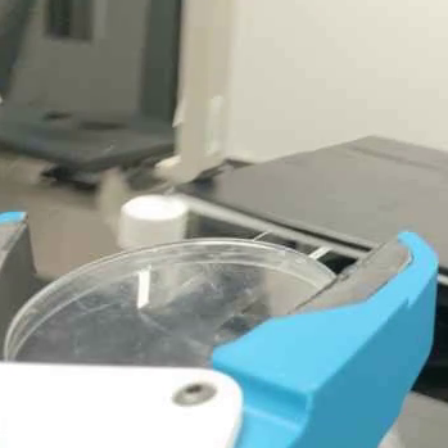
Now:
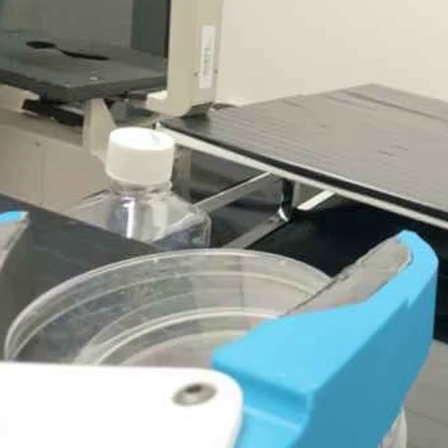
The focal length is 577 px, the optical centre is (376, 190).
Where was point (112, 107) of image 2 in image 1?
[125, 175]
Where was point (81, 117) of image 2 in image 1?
[95, 187]
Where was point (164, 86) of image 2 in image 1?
[174, 153]
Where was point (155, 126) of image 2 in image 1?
[166, 191]
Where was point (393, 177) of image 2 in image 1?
[392, 234]
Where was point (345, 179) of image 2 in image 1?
[342, 235]
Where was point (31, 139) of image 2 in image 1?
[48, 207]
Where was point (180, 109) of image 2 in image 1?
[189, 175]
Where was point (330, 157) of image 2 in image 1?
[332, 215]
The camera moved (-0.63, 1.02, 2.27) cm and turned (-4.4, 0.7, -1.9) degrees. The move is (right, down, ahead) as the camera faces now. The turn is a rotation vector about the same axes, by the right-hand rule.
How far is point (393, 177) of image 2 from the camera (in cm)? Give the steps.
In image 1: (392, 234)
Lens distortion: small
With the camera's turn undone = (392, 234) rotated by (4.4, -0.7, 1.9) degrees = (384, 190)
Parallax in y = 190 - 177 = 13 px
Pixels from centre = 190 - 190 = 0 px
Depth = (focal length * move down - pixels from centre * move ahead) / parallax = (577 * 1.02 - 0 * 2.27) / 13 = (588.54 - 0) / 13 = 588.54 / 13 = 45.3 cm
